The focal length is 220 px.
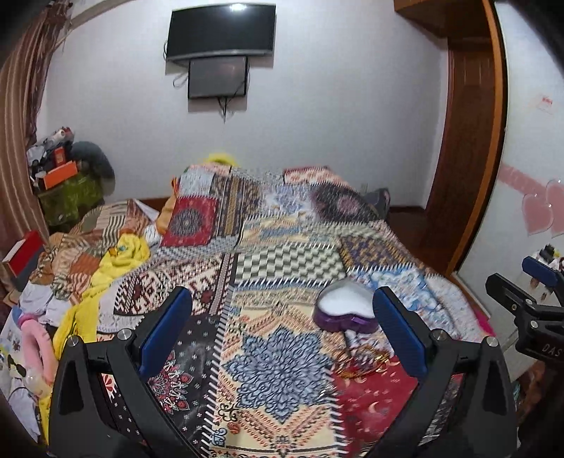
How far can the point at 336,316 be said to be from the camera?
0.27 meters

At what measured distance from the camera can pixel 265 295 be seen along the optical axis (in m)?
0.35

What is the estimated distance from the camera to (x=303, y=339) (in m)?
0.26

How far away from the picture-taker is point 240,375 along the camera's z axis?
215 millimetres

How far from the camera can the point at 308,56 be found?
3.968 ft

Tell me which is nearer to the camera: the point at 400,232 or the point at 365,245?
the point at 365,245

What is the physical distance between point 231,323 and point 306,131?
152.0cm

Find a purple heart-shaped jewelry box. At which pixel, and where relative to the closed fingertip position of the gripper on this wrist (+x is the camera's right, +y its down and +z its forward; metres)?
(345, 310), offset (0.090, 0.085, 0.157)

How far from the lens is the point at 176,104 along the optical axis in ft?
3.98

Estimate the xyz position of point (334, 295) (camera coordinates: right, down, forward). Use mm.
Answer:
(78, 104, 314)

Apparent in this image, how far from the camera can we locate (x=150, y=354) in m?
0.06

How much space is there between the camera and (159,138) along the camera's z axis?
1301mm

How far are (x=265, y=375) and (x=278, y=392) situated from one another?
3.0 cm

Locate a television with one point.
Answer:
(220, 32)

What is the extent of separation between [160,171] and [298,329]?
160.0 centimetres

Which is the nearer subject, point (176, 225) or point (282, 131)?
point (176, 225)

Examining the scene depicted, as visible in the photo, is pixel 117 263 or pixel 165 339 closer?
pixel 165 339

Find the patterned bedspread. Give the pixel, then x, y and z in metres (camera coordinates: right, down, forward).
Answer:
(282,369), at (-0.001, 0.179, 0.230)

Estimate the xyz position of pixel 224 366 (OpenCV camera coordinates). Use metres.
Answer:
(-0.073, 0.173, 0.222)

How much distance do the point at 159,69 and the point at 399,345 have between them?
1.78m
